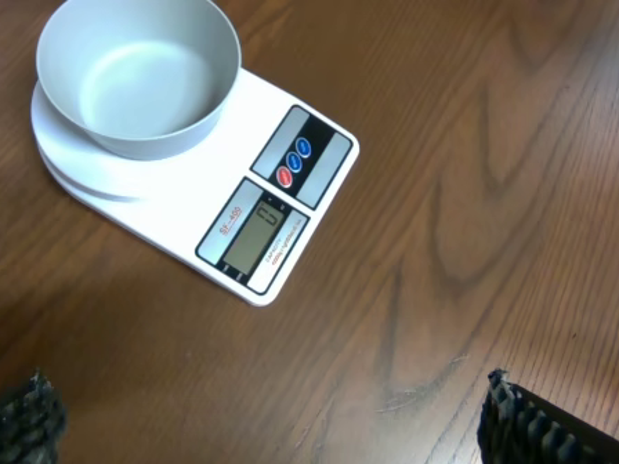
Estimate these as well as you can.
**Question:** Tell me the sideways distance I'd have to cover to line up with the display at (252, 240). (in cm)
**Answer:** That's 1.6 cm left.

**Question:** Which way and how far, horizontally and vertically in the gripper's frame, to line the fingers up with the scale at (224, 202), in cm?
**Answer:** Go 3.5 cm left and 3.6 cm down.

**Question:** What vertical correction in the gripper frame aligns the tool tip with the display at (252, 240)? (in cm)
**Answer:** You'd move 5.9 cm down.

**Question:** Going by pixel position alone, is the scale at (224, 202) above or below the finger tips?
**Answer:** The scale at (224, 202) appears above the finger tips in the 2D image.

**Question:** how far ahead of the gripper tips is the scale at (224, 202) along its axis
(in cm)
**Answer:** 22.3 cm more.

